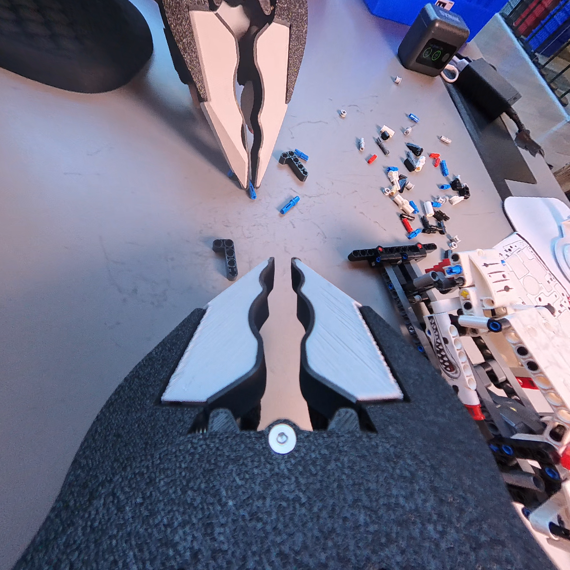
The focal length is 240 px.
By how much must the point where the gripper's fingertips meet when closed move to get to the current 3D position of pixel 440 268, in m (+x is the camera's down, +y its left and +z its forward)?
(0.002, -0.118, 0.029)

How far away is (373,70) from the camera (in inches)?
13.68

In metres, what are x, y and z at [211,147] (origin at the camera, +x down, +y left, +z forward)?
(-0.123, 0.066, 0.215)

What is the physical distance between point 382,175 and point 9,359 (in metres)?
0.340

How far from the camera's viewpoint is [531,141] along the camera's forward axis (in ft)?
1.381

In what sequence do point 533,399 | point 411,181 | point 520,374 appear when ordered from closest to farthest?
point 520,374 < point 533,399 < point 411,181

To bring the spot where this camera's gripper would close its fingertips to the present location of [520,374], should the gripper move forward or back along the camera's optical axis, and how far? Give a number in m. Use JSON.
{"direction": "forward", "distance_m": 0.020}

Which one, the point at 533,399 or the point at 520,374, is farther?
the point at 533,399

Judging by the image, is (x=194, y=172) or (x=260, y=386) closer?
(x=260, y=386)

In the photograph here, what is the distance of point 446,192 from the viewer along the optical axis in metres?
0.300

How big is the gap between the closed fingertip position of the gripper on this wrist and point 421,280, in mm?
103

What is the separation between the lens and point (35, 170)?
0.163 m

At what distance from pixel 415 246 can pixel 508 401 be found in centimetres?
13.7

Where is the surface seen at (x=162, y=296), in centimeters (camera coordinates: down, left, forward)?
(0.8, 8.2, 16.1)

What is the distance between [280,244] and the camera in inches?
7.97

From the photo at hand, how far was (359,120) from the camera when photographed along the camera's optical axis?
0.971 ft

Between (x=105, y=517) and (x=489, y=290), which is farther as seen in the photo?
(x=489, y=290)

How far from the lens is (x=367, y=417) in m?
0.061

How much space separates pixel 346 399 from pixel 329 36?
480mm

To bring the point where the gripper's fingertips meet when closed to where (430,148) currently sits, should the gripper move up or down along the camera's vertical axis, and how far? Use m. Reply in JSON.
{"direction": "up", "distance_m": 0.171}

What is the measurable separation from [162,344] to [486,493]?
0.294 ft

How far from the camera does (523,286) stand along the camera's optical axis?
0.900ft

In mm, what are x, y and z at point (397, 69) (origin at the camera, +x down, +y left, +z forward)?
(-336, -175, 372)

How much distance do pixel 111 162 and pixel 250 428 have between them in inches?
8.50

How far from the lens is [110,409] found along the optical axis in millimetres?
61

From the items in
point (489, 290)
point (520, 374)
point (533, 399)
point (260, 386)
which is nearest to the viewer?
point (260, 386)

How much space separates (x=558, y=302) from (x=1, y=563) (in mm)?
487
